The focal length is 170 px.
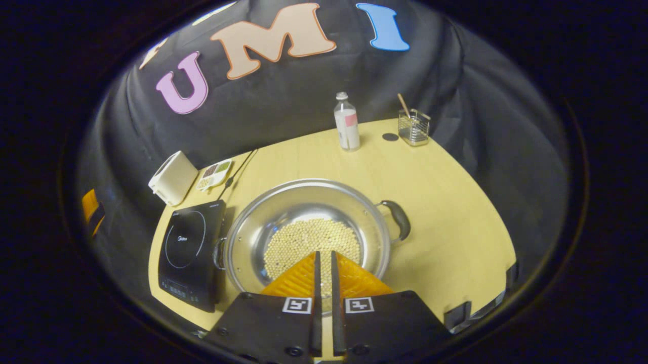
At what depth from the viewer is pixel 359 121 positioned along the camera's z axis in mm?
609

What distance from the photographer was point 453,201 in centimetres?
29.2

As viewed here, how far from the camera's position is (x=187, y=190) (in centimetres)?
50.9

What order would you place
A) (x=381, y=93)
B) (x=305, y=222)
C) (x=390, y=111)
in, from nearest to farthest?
(x=305, y=222) < (x=381, y=93) < (x=390, y=111)

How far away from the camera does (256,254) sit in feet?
0.904

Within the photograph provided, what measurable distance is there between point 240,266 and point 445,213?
42.9cm

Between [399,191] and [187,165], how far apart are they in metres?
0.819

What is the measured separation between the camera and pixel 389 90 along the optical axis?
0.484m

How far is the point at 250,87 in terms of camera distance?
419mm

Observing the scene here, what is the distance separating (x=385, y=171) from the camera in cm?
40.5

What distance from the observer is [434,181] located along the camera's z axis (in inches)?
13.55

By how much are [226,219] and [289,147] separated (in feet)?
1.212

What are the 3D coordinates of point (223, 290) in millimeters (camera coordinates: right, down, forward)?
(-229, 268, 235)

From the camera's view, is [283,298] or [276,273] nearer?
[283,298]

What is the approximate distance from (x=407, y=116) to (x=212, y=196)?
0.720 m

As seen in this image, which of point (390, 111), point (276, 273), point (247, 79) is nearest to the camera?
point (276, 273)

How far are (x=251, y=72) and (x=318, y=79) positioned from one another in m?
0.232

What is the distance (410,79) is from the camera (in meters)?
0.423

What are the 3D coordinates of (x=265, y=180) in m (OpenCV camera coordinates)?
(-0.184, -0.020, 0.479)

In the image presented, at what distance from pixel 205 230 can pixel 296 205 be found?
24.6cm

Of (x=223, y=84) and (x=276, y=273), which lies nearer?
(x=276, y=273)

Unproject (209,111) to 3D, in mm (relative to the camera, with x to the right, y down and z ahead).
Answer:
(-442, -321, 439)
